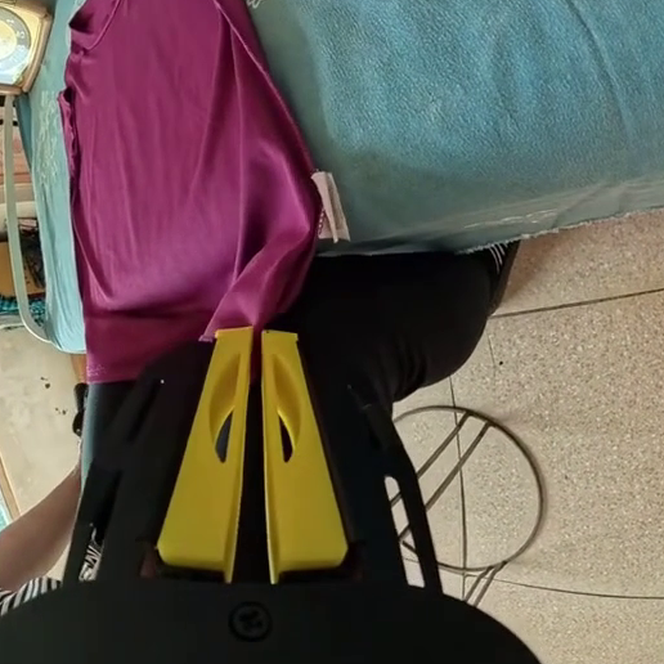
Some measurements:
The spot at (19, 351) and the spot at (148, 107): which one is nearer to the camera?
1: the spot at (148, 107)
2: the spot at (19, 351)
1: the spot at (148, 107)
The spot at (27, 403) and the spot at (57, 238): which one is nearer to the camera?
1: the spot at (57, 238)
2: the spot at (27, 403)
1: the spot at (57, 238)
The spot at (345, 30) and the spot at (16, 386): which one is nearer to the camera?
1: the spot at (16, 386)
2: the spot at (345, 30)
2: the spot at (345, 30)
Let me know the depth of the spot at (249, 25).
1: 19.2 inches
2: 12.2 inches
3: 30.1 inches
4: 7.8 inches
4: 7.8 inches
